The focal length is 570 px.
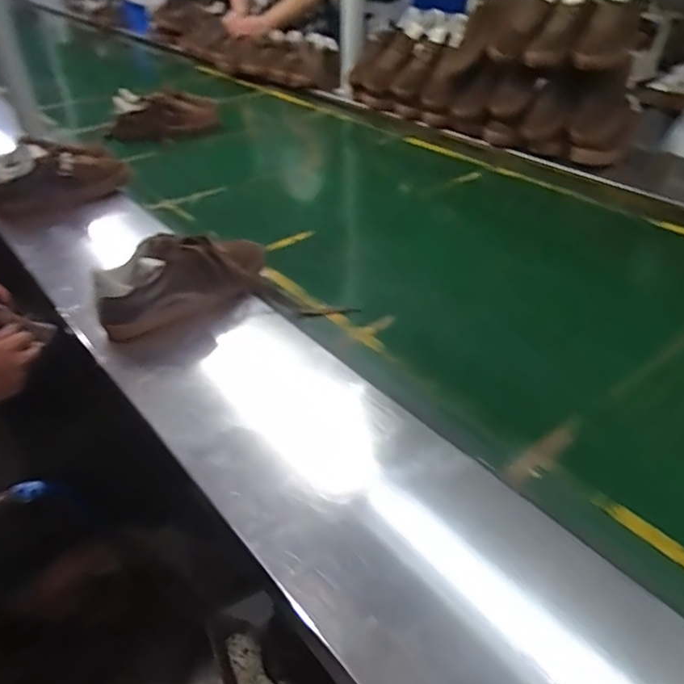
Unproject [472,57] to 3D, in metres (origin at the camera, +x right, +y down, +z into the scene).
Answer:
(0.292, -0.640, 1.283)

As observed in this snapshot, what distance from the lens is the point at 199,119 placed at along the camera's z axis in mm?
1490

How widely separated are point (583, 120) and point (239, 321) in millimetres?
842

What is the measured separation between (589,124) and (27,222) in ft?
3.74

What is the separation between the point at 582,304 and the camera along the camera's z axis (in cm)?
128.8

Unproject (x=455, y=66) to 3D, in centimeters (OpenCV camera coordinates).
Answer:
(26.0, -63.5, 131.3)

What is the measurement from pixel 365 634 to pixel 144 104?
4.614ft

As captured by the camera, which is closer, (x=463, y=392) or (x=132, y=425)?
(x=463, y=392)

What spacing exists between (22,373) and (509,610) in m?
0.75

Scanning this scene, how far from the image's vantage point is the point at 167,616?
4.068 feet

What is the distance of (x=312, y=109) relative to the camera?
1.63 metres

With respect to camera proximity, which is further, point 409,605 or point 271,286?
point 271,286

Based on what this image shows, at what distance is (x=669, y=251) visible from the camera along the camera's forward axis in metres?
1.20

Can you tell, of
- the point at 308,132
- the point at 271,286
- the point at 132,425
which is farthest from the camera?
the point at 308,132

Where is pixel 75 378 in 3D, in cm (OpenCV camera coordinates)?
(-42.0, 5.7, 88.5)

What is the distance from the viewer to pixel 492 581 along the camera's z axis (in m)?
0.49

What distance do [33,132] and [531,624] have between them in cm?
133.6

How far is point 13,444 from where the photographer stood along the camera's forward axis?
0.88m

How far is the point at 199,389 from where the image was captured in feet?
2.21

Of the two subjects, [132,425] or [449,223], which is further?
[449,223]

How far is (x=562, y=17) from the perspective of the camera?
3.806 feet

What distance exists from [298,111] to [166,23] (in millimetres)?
1000

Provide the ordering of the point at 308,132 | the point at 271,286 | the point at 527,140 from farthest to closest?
the point at 308,132
the point at 527,140
the point at 271,286
